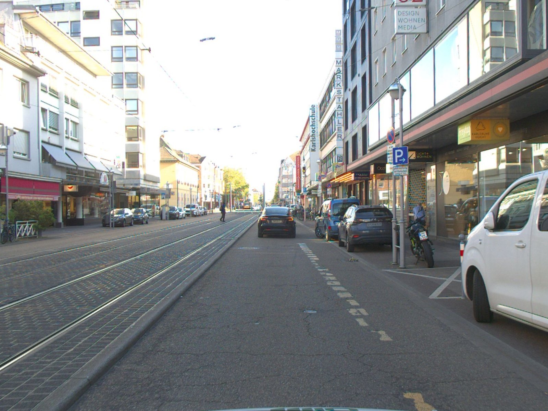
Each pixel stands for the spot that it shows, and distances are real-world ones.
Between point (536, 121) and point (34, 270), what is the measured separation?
1279cm

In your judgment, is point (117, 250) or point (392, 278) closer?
point (392, 278)

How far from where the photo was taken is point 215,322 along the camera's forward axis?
7.42 metres

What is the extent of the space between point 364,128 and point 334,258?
77.4 ft

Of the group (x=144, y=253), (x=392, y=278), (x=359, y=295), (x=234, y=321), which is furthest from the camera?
(x=144, y=253)

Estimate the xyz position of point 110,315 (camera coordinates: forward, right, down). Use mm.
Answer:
(7489, -2195, 1416)

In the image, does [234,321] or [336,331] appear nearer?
[336,331]

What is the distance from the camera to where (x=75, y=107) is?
4773 cm

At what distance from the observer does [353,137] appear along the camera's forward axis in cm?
4328

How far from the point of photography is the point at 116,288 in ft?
32.9

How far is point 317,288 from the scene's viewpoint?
1047 cm

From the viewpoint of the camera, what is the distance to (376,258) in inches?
637

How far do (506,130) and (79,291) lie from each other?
1080 centimetres

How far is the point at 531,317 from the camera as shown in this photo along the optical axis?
5.96 metres

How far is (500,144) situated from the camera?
51.7 ft

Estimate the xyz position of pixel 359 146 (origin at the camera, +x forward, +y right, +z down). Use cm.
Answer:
(4025, 627, -414)

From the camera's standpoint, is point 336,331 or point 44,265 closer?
point 336,331

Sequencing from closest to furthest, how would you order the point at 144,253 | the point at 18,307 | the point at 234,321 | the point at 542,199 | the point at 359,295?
1. the point at 542,199
2. the point at 234,321
3. the point at 18,307
4. the point at 359,295
5. the point at 144,253

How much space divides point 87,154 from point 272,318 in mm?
46433

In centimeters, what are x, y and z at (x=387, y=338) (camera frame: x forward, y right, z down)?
(649, 134, 149)

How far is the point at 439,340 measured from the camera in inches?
254

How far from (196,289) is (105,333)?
3.83m

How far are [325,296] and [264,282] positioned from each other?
1.92 m
